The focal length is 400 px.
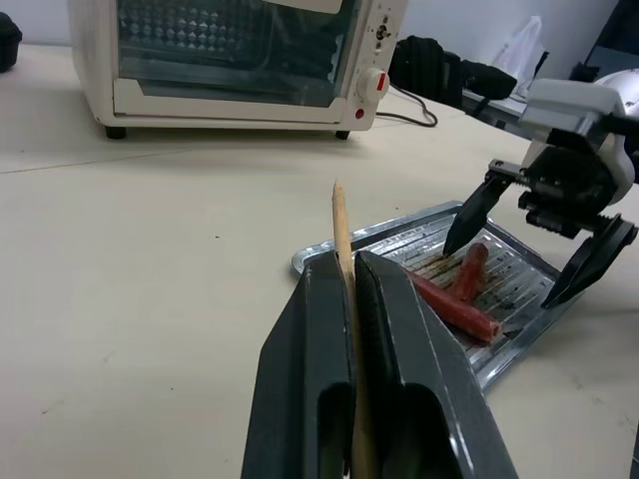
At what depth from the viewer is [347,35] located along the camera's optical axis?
423mm

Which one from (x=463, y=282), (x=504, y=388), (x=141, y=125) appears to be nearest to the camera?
(x=504, y=388)

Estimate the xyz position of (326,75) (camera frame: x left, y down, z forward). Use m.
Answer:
(-0.011, -0.189, 0.437)

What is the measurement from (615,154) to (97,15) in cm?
38.5

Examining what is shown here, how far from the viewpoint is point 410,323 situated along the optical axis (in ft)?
0.222

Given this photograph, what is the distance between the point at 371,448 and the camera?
2.57 inches

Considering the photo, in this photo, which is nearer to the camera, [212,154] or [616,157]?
[616,157]

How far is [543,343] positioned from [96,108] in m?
0.408

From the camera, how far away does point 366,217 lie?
0.344m

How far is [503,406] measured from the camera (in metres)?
0.197

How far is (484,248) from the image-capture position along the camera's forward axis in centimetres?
30.9

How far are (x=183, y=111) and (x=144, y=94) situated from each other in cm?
3.6

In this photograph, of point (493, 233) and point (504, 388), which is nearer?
point (504, 388)

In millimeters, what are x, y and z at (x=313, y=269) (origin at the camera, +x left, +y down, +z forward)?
(1, 6, 81)

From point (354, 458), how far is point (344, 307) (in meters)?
0.025

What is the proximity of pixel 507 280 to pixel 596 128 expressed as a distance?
0.136m

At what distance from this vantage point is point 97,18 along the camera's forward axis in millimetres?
306

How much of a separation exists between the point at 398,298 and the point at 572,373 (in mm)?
219

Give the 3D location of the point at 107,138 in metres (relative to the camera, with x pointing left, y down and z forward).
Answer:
(0.198, -0.098, 0.364)

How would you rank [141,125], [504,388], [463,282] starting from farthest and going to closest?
[141,125] → [463,282] → [504,388]

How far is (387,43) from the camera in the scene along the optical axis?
1.500 feet

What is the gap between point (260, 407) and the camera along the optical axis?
0.060 meters
